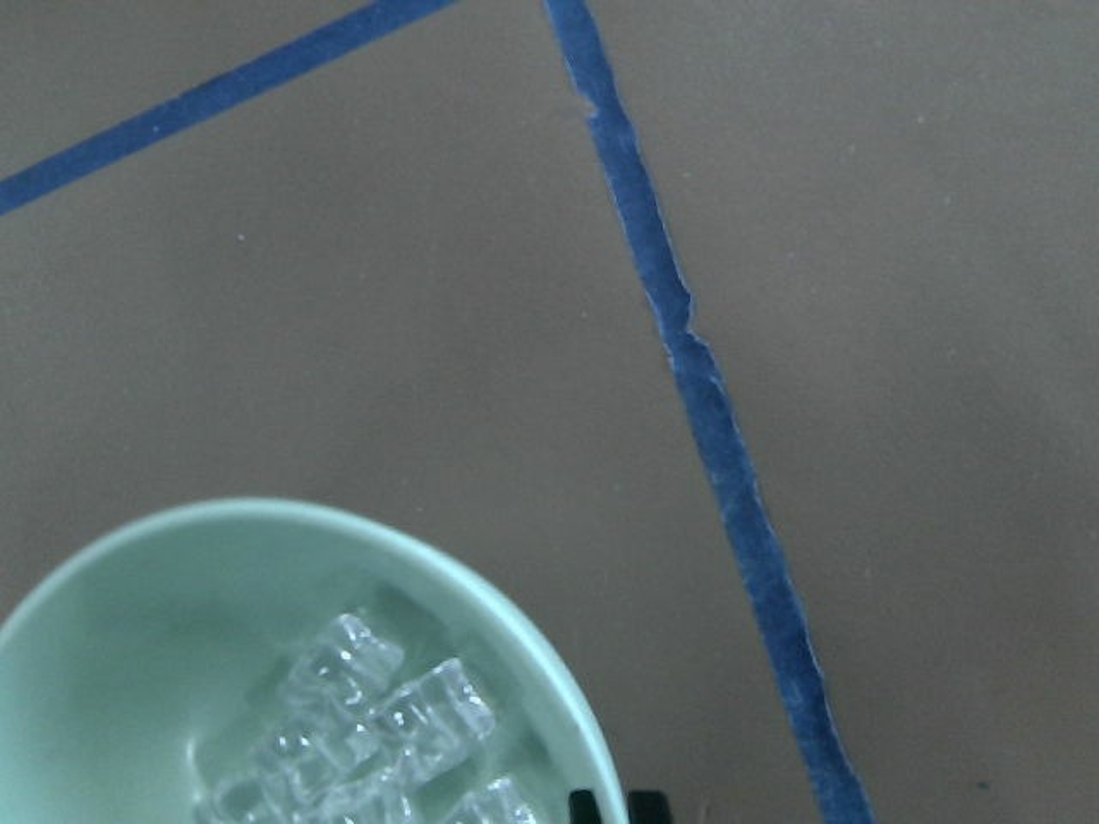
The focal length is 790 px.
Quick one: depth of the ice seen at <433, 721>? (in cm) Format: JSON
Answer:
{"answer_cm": 17.4}
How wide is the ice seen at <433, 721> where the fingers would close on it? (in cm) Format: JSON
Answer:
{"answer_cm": 2.4}
